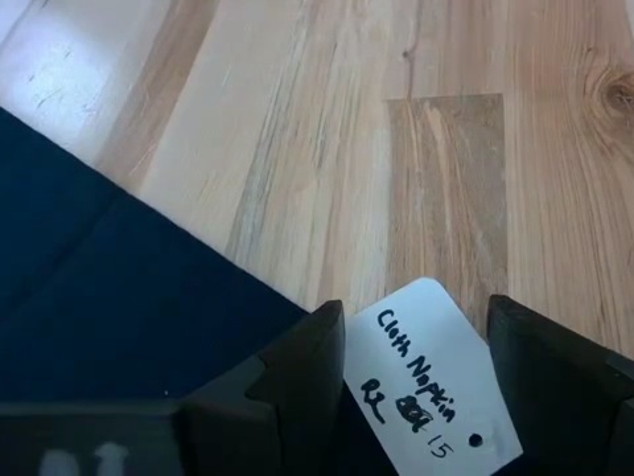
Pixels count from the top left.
1. Tell me whether the dark blue cloth seen at (66, 278) sits left of the fingers. (yes/no)
Yes.
2. How much up-down offset separates the white label seen at (424, 377) from the TCP's approach line in the tool frame, in centimeters?
1.1cm down.
3. From the tips of the fingers, how far forward along the approach axis is the dark blue cloth seen at (66, 278), in centimeters?
3.7cm.
